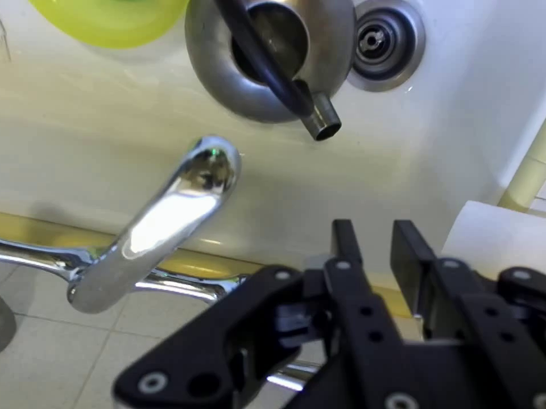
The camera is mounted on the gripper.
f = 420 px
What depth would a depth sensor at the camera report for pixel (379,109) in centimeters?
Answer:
55.4 cm
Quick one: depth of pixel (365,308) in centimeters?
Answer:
9.7 cm
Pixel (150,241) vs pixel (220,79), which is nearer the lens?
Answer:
Pixel (150,241)
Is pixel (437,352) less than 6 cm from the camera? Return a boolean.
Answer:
False
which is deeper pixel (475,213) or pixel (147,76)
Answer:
Pixel (147,76)
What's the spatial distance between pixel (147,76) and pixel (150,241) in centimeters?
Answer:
37.4 cm
